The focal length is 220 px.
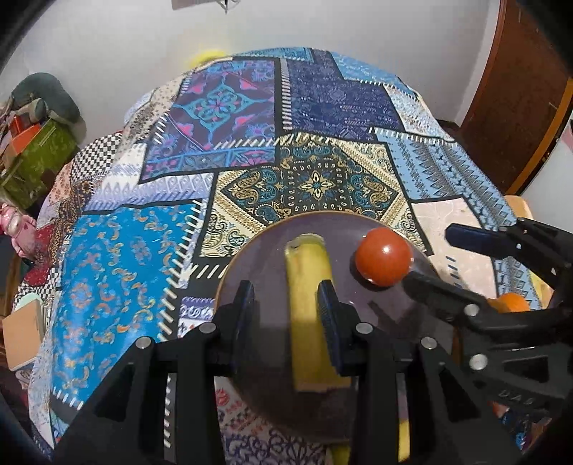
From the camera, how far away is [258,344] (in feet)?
0.45

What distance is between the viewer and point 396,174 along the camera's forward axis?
0.865ft

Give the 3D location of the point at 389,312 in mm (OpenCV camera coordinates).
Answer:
(84, 67, 158)

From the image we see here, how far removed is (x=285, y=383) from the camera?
0.12 m

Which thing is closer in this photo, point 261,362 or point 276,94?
point 261,362

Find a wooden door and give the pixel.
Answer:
[519, 89]

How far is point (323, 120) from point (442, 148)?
217 mm

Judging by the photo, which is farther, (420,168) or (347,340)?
(420,168)

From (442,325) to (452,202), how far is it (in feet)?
0.56

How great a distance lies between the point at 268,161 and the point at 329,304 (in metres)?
0.20

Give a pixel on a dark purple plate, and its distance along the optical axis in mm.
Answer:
(265, 246), 180 mm

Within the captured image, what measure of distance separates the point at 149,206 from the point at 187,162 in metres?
0.08

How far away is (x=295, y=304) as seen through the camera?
0.12m

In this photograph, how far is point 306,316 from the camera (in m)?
0.11

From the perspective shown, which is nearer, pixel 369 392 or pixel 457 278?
pixel 369 392

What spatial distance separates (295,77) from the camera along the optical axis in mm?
325

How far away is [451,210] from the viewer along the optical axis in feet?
0.73

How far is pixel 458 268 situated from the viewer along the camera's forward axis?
0.602 feet

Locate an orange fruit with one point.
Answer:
[508, 303]

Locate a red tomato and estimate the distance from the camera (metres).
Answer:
(382, 256), 0.150 metres

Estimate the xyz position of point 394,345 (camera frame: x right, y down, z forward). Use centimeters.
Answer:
(4.0, 4.3, 6.8)

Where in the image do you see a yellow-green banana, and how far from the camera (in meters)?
[307, 307], 0.118 meters
